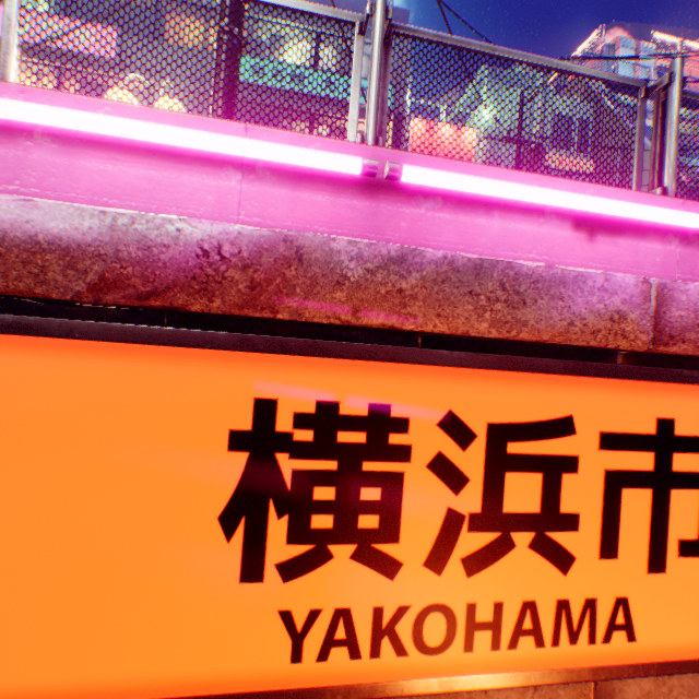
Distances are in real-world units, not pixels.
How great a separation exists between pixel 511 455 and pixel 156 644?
1823 millimetres

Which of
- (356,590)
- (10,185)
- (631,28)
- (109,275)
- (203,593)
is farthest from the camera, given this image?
(631,28)

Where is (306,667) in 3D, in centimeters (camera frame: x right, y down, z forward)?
(-20, 146, 160)

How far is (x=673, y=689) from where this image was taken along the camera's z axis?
2.09 metres

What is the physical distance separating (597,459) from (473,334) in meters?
0.98

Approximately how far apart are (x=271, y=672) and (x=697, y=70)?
120ft

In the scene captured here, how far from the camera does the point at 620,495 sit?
187 centimetres

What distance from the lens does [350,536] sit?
1636mm

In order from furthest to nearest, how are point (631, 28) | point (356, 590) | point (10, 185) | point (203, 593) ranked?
point (631, 28) → point (10, 185) → point (356, 590) → point (203, 593)

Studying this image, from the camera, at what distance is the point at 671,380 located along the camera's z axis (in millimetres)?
1922

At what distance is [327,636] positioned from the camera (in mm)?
1617

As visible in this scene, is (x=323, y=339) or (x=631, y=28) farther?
(x=631, y=28)

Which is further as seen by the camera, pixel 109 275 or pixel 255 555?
pixel 255 555

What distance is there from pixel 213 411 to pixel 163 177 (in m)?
1.37

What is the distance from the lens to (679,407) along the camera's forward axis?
1930mm

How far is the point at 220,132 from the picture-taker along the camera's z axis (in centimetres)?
200

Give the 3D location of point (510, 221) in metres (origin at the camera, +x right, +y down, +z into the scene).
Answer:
(1.05, -0.84, 2.29)

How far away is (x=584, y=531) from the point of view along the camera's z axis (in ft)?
6.01

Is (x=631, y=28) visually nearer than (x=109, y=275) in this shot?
No

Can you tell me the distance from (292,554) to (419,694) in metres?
0.95

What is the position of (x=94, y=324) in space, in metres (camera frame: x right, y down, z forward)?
(-1.07, -0.10, 1.47)

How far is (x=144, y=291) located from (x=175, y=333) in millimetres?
208

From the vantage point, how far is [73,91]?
11953 mm
